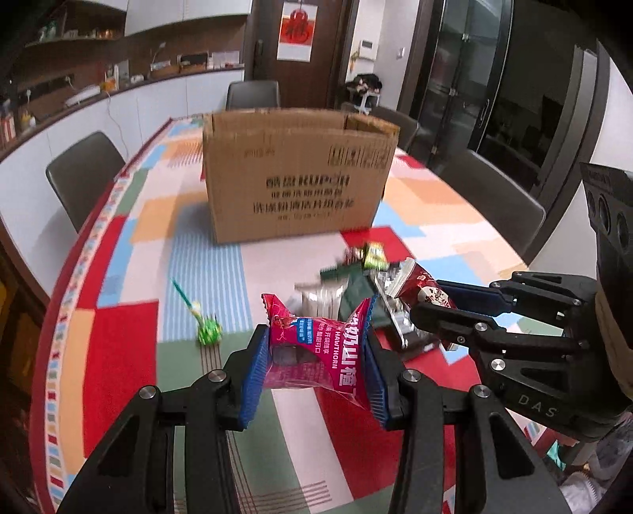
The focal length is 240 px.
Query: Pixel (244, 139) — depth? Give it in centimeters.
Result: About 21 cm.
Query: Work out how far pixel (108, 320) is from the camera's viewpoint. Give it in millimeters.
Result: About 204 mm.
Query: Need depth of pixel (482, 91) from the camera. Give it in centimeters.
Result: About 93 cm.
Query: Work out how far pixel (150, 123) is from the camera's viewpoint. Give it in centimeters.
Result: About 138 cm.
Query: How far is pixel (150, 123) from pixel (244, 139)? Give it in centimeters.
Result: About 201 cm.
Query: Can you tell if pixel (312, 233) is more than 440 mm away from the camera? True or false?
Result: False.
